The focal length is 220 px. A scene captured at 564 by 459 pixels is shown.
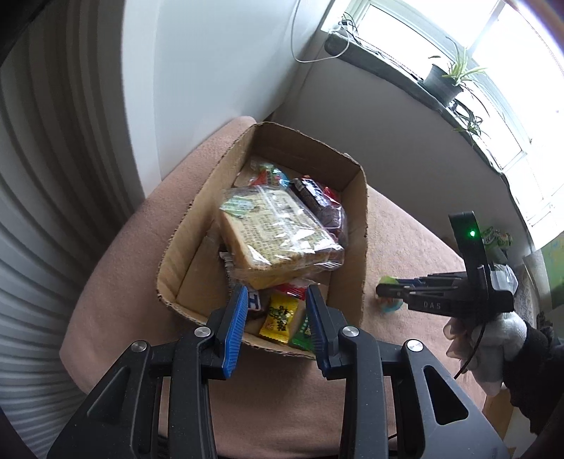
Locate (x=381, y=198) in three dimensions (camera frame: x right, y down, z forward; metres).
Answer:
(0.193, -0.069, 0.369)

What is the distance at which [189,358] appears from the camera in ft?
0.204

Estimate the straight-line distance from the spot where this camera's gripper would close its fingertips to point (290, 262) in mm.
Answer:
42

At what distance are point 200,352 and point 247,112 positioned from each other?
495mm

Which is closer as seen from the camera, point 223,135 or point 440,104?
point 223,135

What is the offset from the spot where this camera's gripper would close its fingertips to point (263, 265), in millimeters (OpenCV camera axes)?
(-11, -12, 33)

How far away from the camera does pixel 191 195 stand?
0.251m

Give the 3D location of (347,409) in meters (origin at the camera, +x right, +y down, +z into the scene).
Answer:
(0.019, 0.049, 0.044)

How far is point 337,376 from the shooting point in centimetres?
6.4

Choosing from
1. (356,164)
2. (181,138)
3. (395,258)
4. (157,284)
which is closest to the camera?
(157,284)

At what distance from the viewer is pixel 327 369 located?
0.063 metres

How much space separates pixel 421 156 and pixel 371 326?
701mm

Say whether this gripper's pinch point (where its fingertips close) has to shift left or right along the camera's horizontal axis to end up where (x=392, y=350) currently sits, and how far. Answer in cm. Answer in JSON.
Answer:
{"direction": "right", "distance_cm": 4.3}

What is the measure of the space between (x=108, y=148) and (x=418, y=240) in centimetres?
50.6

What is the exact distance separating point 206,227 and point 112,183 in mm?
169

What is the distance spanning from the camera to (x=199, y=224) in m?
0.206

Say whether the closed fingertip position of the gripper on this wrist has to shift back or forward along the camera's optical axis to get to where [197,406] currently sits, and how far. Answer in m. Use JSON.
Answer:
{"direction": "back", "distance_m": 0.087}

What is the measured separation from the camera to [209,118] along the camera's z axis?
0.292 meters

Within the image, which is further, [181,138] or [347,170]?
[347,170]

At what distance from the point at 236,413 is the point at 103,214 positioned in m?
0.380

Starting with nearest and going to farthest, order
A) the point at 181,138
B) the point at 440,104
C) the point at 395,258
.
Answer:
the point at 181,138 → the point at 395,258 → the point at 440,104

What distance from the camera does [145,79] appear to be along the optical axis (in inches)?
4.78

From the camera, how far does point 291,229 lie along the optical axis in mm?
187

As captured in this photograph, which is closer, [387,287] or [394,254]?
[387,287]

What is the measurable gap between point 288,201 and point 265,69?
34.2cm

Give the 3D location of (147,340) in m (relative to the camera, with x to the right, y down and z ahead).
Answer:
(-0.124, 0.100, 0.160)

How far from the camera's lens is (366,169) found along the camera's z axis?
31.00 inches
